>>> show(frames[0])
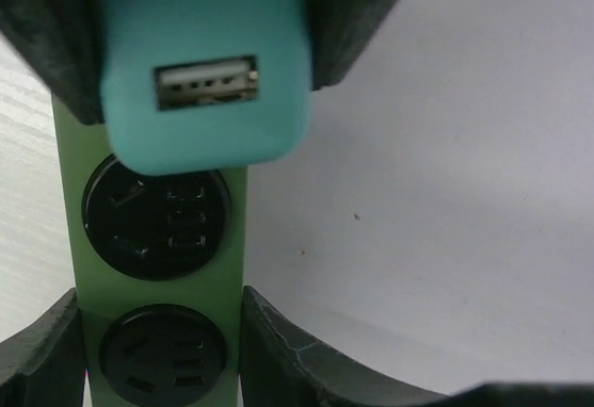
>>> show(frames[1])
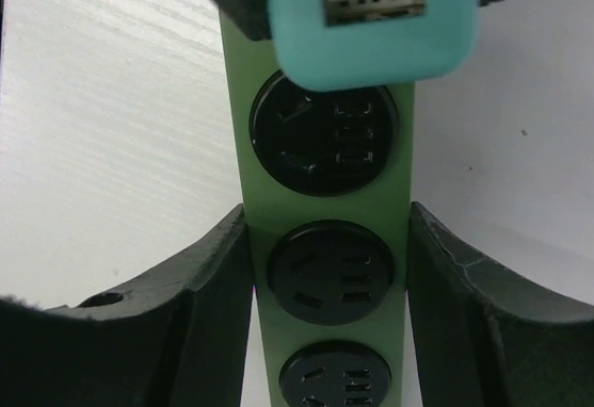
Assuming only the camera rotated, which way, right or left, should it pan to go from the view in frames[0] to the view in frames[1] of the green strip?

left

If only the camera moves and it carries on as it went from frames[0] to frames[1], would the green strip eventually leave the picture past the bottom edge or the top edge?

the top edge

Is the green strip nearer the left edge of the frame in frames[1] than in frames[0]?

no

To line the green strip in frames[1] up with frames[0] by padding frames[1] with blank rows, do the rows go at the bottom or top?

top

